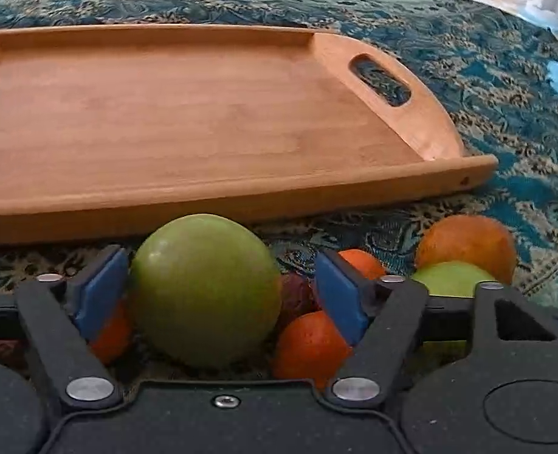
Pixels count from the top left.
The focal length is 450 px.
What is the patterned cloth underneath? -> The patterned cloth is under the wooden tray and the fruit.
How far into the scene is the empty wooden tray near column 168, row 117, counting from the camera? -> About 29 centimeters
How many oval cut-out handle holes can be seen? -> Just one
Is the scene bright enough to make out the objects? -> Yes, the light is good enough to see the objects clearly, though the picture is a little soft.
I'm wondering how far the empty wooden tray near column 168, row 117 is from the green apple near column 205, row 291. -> About 19 centimeters
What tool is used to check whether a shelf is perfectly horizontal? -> A spirit level
